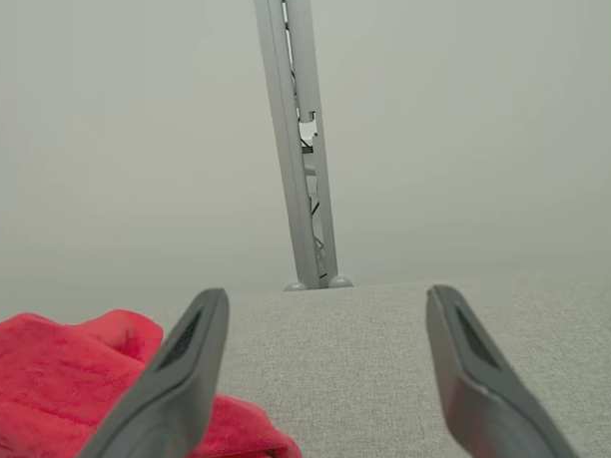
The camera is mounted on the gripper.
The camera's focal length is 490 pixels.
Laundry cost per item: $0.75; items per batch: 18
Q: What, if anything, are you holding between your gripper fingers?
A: Nothing, the gripper is open.
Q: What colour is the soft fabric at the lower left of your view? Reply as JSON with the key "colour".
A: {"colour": "red"}
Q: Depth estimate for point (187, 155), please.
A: Roughly 73.1 centimeters
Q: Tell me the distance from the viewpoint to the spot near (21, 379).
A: Roughly 19.3 centimeters
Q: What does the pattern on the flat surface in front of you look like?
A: It has a fine, speckled texture all over.
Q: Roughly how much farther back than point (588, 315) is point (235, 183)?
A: Roughly 36.5 centimeters
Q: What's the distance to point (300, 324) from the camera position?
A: Roughly 41.0 centimeters
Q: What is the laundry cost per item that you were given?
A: The laundry cost per item is $0.75.
